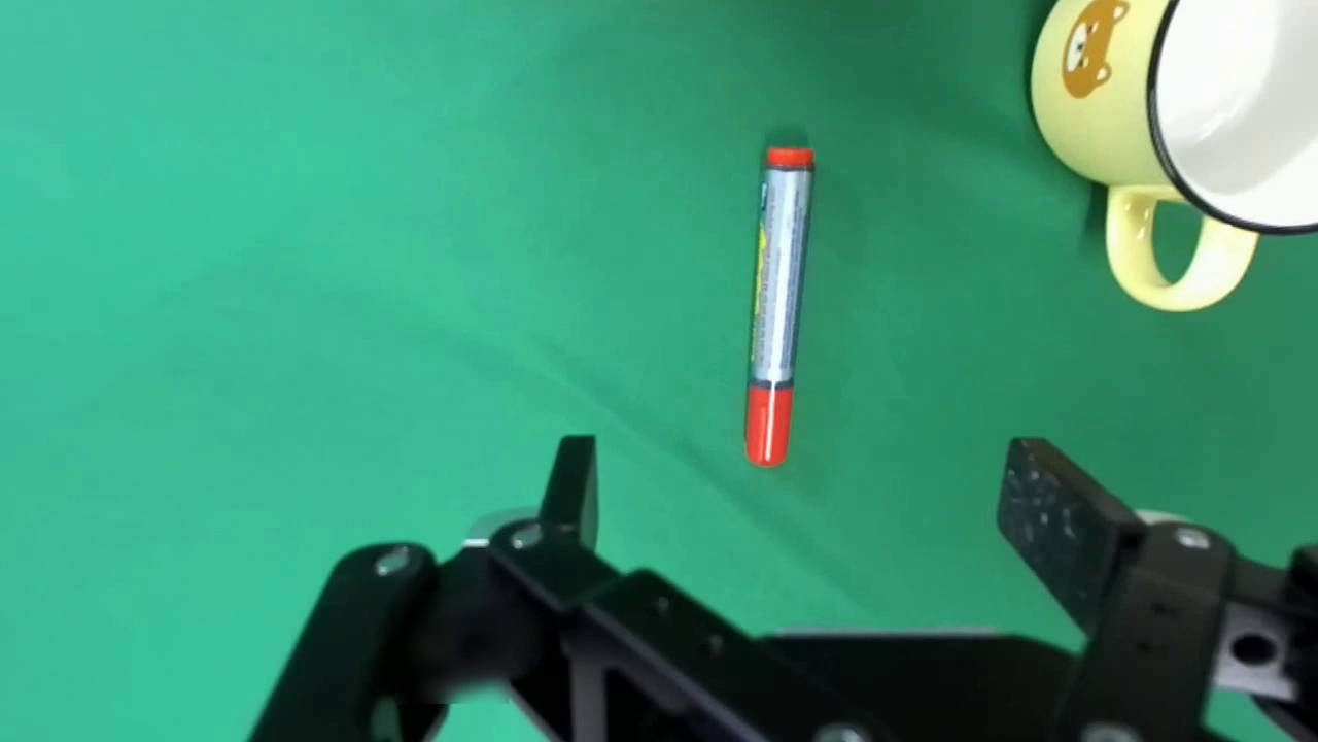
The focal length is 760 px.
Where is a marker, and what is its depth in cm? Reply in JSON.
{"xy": [789, 163], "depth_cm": 27.7}
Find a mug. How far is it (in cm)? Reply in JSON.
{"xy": [1150, 135], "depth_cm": 21.7}
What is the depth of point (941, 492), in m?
0.343
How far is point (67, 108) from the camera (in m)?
0.278
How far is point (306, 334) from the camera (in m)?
0.310
